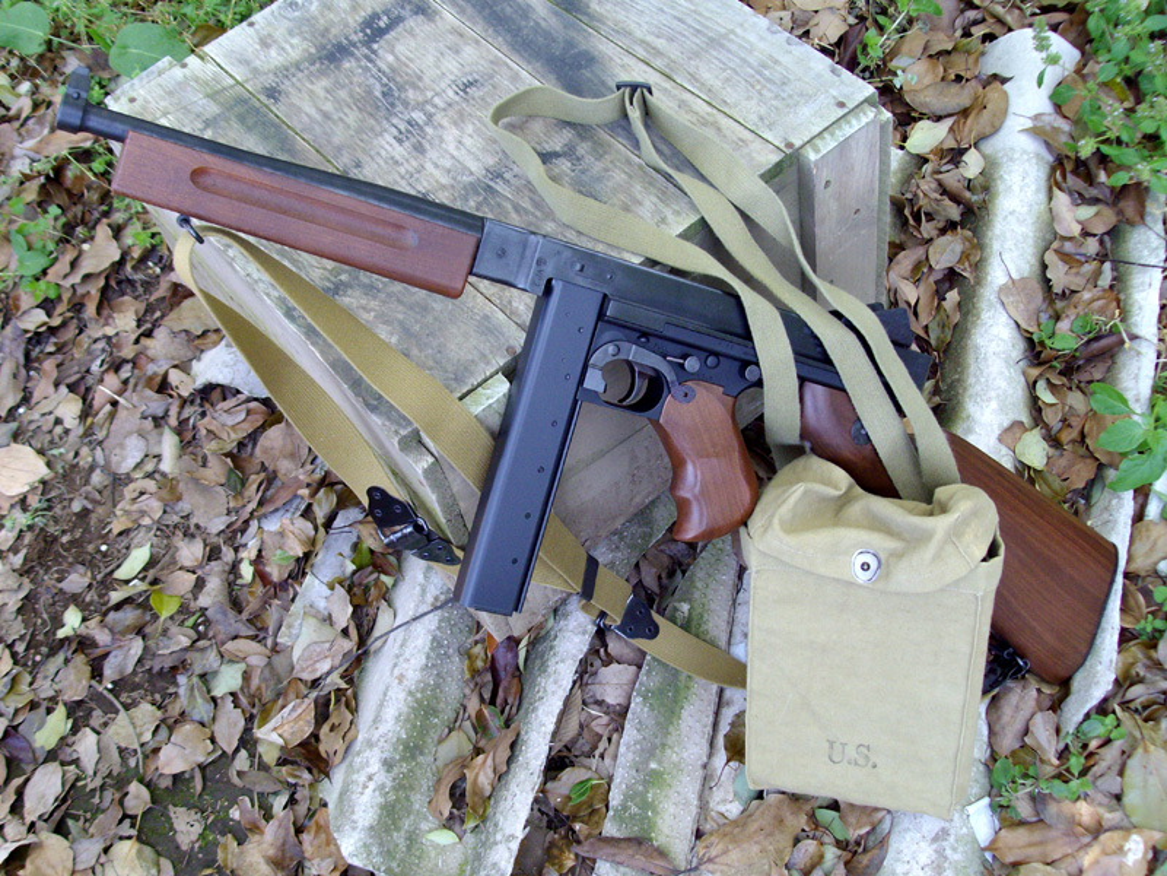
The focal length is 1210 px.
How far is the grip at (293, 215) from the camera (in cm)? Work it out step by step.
Endpoints: (120, 161), (471, 268)
Physical size: about 22.7 cm
Size in the image = sqrt((471 - 120)^2 + (268 - 161)^2) = 367 px
Distance from the camera = focal length * physical size / size in the image = 1210 * 22.7 / 367 = 74.8 cm
